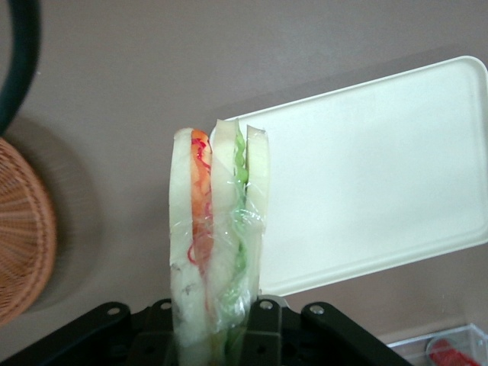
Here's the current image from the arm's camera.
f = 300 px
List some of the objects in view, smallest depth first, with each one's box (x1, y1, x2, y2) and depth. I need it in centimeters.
1. red food item: [188, 130, 214, 276], 11.5 cm
2. dark green curved handle: [0, 0, 40, 136], 36.8 cm
3. brown wicker basket: [0, 139, 56, 326], 40.2 cm
4. white rectangular tray: [238, 56, 488, 296], 41.2 cm
5. clear plastic container: [388, 324, 488, 366], 45.8 cm

